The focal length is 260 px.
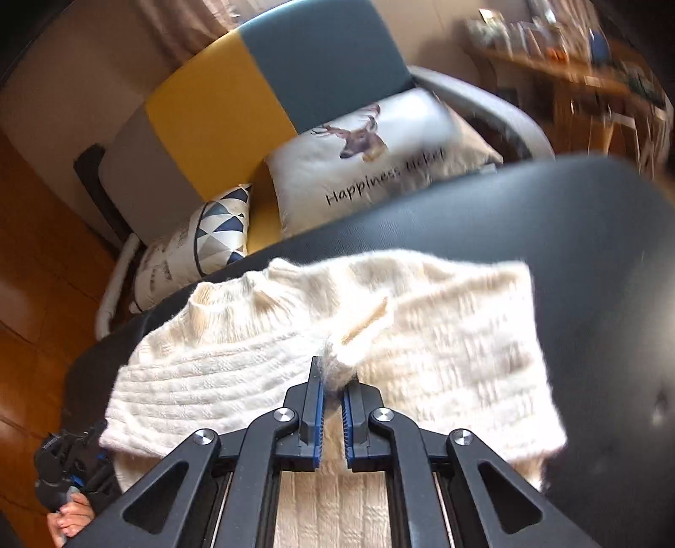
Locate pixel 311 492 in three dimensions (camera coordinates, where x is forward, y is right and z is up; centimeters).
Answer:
(14.4, -1.6, -14.0)

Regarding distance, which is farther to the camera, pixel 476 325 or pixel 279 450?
pixel 476 325

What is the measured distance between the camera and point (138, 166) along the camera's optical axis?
61.3cm

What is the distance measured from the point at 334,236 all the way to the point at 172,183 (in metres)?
0.722

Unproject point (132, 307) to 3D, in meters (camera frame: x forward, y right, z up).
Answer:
(0.664, -0.655, -0.043)

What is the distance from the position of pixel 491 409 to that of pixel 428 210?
20.1 cm

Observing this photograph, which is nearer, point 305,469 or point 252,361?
point 305,469

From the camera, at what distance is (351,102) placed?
0.562 metres

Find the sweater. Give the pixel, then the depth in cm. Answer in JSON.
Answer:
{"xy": [443, 337], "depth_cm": 16.2}

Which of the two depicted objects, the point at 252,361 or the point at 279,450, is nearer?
the point at 279,450

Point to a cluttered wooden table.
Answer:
(591, 71)

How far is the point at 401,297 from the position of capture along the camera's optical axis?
7.49 inches

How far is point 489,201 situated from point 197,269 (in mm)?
615

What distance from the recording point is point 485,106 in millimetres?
323

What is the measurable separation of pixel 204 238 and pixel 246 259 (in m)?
0.346

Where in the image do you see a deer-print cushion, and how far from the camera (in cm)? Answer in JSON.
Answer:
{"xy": [371, 147], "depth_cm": 48.0}

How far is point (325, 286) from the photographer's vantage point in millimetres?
228

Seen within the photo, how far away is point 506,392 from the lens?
123 millimetres

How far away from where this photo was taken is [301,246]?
0.297 m

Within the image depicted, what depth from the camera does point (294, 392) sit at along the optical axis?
0.098 m
